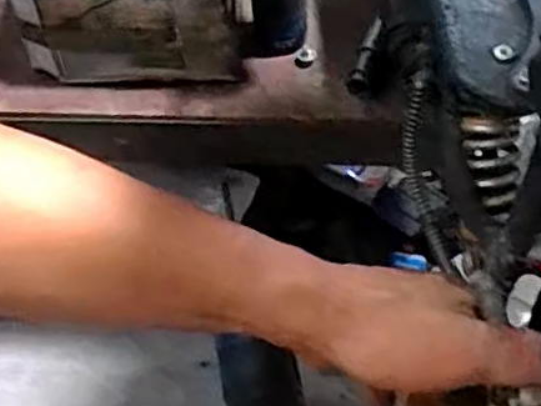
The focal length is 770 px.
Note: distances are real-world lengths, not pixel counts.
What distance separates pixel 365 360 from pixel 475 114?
0.540ft

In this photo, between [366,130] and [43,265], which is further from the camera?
[366,130]

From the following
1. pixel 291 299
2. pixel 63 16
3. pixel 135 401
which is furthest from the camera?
pixel 135 401

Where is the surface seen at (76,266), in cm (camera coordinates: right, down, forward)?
(-9.2, 2.9, 36.7)

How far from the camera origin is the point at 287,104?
24.08 inches

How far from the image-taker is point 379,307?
364 mm

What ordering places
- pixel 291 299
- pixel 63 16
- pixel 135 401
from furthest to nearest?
pixel 135 401
pixel 63 16
pixel 291 299

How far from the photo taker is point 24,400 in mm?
872

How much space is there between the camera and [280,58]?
641 millimetres

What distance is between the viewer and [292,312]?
0.363 m

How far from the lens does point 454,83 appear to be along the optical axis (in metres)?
0.430

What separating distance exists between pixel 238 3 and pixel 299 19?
0.062 metres

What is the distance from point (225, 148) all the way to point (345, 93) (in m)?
0.110

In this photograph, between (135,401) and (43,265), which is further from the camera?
(135,401)

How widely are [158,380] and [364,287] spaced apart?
56.7 cm

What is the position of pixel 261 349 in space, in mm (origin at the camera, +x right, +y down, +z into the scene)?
(-7, 107, 579)

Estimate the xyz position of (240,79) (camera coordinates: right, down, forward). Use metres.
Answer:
(-0.025, -0.103, 0.629)

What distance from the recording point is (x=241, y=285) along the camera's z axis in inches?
14.28

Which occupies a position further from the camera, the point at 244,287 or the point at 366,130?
the point at 366,130

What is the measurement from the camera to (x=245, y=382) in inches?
23.15

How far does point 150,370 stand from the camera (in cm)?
89.3

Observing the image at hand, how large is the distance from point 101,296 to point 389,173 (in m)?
0.636

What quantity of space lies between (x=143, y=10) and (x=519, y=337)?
1.196 ft
